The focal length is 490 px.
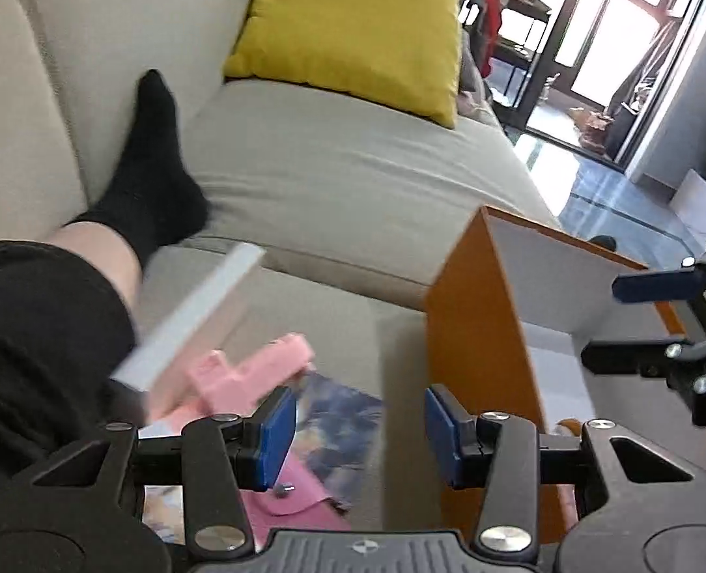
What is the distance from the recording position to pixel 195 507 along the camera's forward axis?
0.229ft

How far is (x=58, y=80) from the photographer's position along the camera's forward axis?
341 mm

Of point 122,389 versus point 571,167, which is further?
point 571,167

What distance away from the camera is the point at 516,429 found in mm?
95

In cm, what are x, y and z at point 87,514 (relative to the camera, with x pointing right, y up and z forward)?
(-4.0, -3.4, 6.1)

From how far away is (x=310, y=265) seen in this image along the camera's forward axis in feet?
1.499

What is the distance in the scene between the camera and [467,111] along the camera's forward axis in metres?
1.006

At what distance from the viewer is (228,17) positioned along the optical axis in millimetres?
733

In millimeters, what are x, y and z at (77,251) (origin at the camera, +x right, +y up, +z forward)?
(-185, 24, 293)

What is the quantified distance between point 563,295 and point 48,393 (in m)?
0.429

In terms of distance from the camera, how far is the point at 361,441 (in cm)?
30.1

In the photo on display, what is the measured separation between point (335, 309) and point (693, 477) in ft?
1.191

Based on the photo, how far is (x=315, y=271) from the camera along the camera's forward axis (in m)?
0.457

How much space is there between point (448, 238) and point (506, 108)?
2036mm

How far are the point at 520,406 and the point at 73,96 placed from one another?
429 millimetres

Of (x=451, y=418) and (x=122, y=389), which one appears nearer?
(x=451, y=418)

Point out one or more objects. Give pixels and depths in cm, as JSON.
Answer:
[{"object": "yellow pillow", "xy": [355, 29], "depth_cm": 81.4}, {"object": "orange box", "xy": [482, 329], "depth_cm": 32.2}, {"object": "white book", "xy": [193, 316], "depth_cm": 29.7}, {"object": "black sock", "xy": [150, 172], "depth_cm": 44.6}, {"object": "blurry pink clip", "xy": [248, 374], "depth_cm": 29.5}, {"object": "dark picture card", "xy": [339, 436], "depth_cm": 29.9}]

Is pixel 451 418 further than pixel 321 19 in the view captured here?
No
